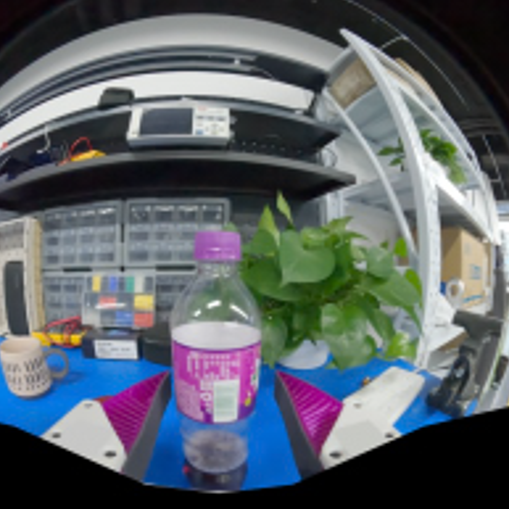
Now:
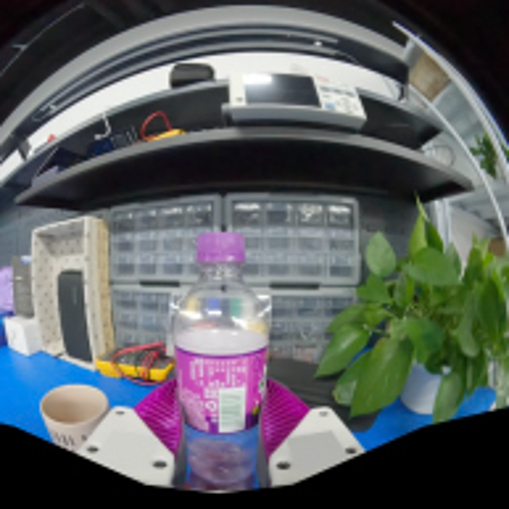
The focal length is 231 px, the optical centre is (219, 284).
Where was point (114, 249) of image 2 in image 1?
[45, 243]
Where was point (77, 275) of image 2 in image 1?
[19, 264]
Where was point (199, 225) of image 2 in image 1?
[106, 223]
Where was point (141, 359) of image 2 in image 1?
[64, 330]
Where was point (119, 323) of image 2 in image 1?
[49, 303]
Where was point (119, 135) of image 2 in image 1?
[55, 149]
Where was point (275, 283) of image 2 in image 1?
[160, 266]
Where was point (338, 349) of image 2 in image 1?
hidden
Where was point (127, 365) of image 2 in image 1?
[55, 334]
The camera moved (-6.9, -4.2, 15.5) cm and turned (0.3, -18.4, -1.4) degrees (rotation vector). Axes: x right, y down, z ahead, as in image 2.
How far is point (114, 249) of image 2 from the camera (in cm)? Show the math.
Match in image 1: (45, 243)
Lens distortion: too large to triangulate
Depth by eye ≈ 50.5 cm
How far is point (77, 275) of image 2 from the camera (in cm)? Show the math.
Match in image 1: (19, 264)
Lens distortion: too large to triangulate
Depth by eye ≈ 43.1 cm
